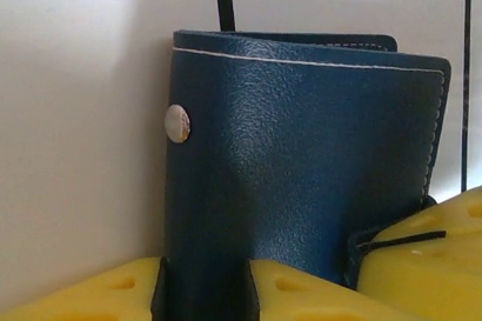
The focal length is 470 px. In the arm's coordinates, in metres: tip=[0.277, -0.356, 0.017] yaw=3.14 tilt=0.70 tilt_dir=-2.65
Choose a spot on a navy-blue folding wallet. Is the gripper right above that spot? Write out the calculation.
Navy-blue folding wallet: pixel (308, 156)
Going straight down, the gripper lands at: (207, 281)
Offset right in the picture ~ 0.017 m
Offset up in the picture ~ 0.025 m
Picture right, in the arm's axes = (cos(yaw), sin(yaw)) = (cos(3.14), sin(3.14)) = (-1.000, 0.002)
Picture up, in the arm's axes = (-sin(yaw), cos(yaw)) = (-0.002, -1.000)
Move = offset right * picture right + offset up * picture up = 0.017 * (-1.000, 0.002) + 0.025 * (-0.002, -1.000) = (-0.017, -0.025) m
Goal = tip + move = (0.277, -0.356) + (-0.017, -0.025) = (0.260, -0.381) m
Length of the move = sqrt((-0.017)**2 + (-0.025)**2) = 0.030 m
Lined up (within 0.02 m)? 0.030 >= 0.02, so no
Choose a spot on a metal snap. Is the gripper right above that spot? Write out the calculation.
Metal snap: pixel (176, 122)
Going straight down, the gripper lands at: (207, 281)
Offset right in the picture ~ -0.008 m
Offset up in the picture ~ 0.034 m
Picture right, in the arm's axes = (cos(yaw), sin(yaw)) = (cos(3.14), sin(3.14)) = (-1.000, 0.002)
Picture up, in the arm's axes = (-sin(yaw), cos(yaw)) = (-0.002, -1.000)
Move = offset right * picture right + offset up * picture up = -0.008 * (-1.000, 0.002) + 0.034 * (-0.002, -1.000) = (0.008, -0.034) m
Goal = tip + move = (0.277, -0.356) + (0.008, -0.034) = (0.285, -0.390) m
Length of the move = sqrt(0.008**2 + (-0.034)**2) = 0.035 m
Lined up (within 0.02 m)? 0.035 >= 0.02, so no
